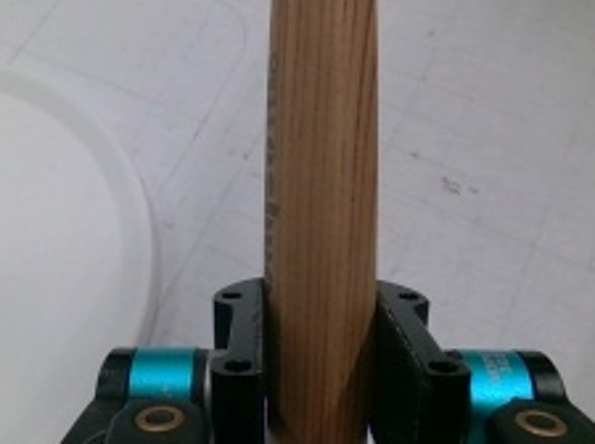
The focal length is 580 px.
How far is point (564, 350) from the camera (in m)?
0.221
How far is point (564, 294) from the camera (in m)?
0.228
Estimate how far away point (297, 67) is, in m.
0.084
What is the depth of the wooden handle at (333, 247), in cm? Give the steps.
True span ≈ 1.6 cm
Opposite edges: (265, 247), (374, 247)
Span in pixels = 374 − 265 = 109 px
Depth = focal length × true span ÷ span in pixels = 580 × 1.6 ÷ 109 = 8.5 cm
